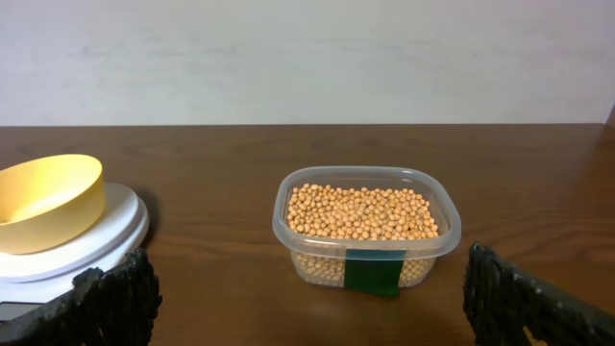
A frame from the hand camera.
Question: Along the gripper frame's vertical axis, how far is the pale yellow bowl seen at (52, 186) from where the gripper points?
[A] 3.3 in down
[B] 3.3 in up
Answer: A

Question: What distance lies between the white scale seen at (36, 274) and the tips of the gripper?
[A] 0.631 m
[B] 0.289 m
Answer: B

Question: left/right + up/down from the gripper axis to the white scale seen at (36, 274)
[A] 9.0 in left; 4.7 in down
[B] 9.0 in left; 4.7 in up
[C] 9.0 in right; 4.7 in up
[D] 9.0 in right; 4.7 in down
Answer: A

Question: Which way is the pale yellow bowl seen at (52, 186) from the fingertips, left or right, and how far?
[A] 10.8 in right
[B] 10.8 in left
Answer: B

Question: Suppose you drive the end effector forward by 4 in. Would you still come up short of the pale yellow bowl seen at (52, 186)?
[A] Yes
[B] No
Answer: A

